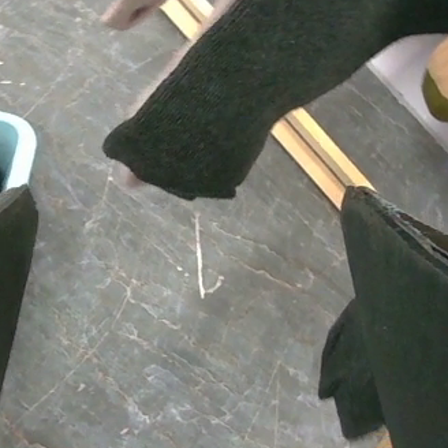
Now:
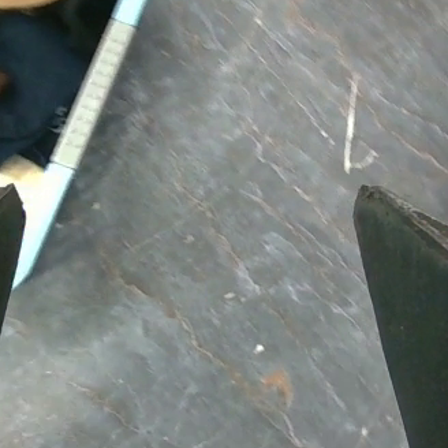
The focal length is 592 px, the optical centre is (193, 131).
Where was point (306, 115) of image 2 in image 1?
[163, 254]
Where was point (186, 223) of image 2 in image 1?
[76, 372]
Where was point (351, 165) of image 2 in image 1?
[205, 291]
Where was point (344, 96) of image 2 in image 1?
[191, 233]
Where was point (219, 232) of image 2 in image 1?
[106, 375]
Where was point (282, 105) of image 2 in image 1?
[141, 250]
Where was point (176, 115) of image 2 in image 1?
[53, 274]
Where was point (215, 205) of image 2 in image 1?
[99, 350]
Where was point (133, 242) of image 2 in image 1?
[30, 402]
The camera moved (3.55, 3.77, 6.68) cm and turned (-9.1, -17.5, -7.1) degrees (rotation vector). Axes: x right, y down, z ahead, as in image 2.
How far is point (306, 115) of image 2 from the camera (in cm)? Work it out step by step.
Same point in image 1: (163, 254)
Lens distortion: small
Without the rotation = (163, 254) rotated by (9.1, 17.5, 7.1) degrees = (336, 167)
Shift in y = 167 − 115 = 52 px
Pixels from centre = 167 − 131 = 36 px
Depth = (focal length × move down − pixels from centre × move ahead) ÷ shift = (592 × 3.77 − 36 × 6.68) ÷ 52 = (2231.84 − 240.48) ÷ 52 = 1991.36 ÷ 52 = 38.3 cm
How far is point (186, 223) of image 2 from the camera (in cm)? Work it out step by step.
Same point in image 1: (76, 372)
Lens distortion: small
Without the rotation = (76, 372) rotated by (9.1, 17.5, 7.1) degrees = (238, 260)
Shift in x = 238 − 186 = 52 px
Pixels from centre = 238 − 193 = 45 px
Depth = (focal length × move right − pixels from centre × move ahead) ÷ shift = (592 × 3.55 − 45 × 6.68) ÷ 52 = (2101.6 − 300.6) ÷ 52 = 1801 ÷ 52 = 34.6 cm
